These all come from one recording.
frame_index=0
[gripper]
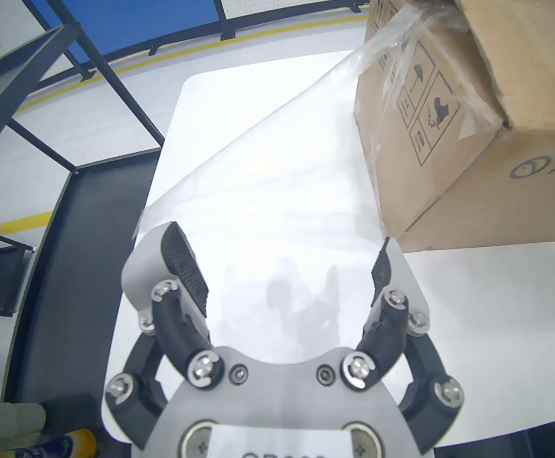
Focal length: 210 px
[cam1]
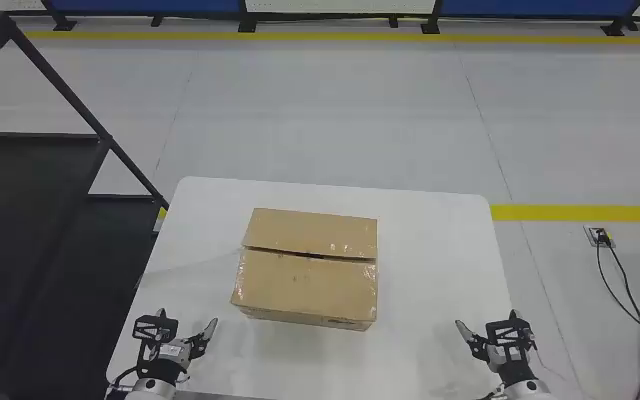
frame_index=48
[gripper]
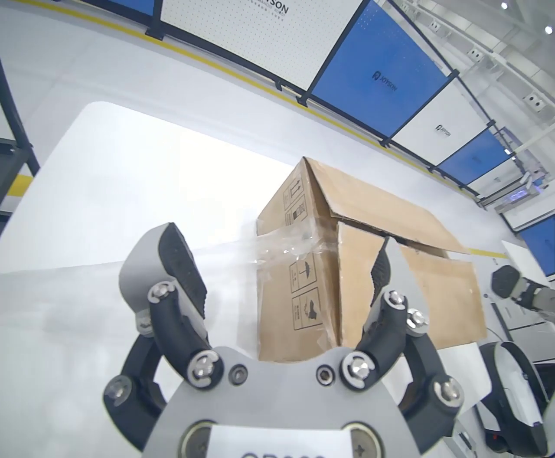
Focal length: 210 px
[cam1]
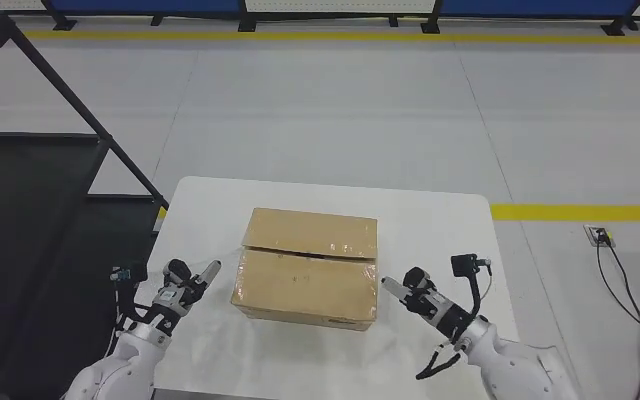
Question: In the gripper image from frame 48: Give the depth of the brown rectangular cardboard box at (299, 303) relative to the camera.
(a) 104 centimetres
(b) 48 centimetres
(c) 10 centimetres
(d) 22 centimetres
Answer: (d)

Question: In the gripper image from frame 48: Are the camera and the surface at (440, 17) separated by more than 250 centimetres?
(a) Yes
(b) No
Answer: (a)

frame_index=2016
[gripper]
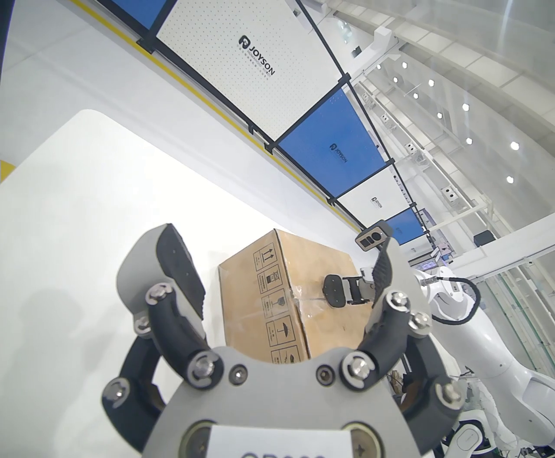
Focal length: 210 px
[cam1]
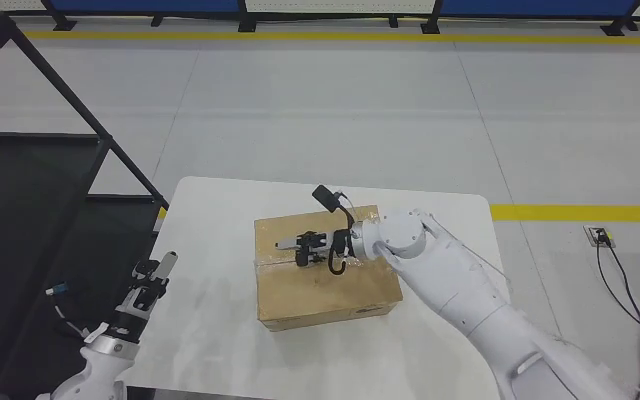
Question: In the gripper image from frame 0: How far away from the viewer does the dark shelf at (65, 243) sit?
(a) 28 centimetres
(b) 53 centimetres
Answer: (b)

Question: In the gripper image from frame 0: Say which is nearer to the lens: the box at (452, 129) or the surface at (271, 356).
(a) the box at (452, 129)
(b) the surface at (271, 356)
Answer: (a)

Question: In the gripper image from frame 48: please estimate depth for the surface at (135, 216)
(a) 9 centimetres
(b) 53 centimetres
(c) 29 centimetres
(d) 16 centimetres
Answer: (c)

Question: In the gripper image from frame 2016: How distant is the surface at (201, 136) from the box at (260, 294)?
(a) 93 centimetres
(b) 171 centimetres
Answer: (b)

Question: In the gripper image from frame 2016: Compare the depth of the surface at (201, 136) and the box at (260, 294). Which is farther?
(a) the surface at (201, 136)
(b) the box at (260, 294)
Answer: (a)

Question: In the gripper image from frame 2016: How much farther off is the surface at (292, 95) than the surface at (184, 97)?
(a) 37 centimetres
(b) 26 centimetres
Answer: (a)

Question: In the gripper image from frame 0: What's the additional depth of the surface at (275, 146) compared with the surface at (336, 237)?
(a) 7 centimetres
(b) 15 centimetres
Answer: (a)

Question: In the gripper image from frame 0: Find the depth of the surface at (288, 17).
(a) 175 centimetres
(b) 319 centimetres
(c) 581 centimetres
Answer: (a)

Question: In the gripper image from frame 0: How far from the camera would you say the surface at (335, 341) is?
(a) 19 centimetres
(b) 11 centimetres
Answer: (a)

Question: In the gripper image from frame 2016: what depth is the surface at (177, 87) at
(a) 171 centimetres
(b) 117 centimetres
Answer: (a)

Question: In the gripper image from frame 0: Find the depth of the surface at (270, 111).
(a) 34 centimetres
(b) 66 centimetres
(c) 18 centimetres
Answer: (a)

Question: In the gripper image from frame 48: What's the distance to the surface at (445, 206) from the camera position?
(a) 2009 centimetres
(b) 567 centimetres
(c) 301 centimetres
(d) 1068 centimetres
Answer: (c)

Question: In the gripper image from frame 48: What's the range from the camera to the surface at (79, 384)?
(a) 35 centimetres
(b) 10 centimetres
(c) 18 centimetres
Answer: (c)

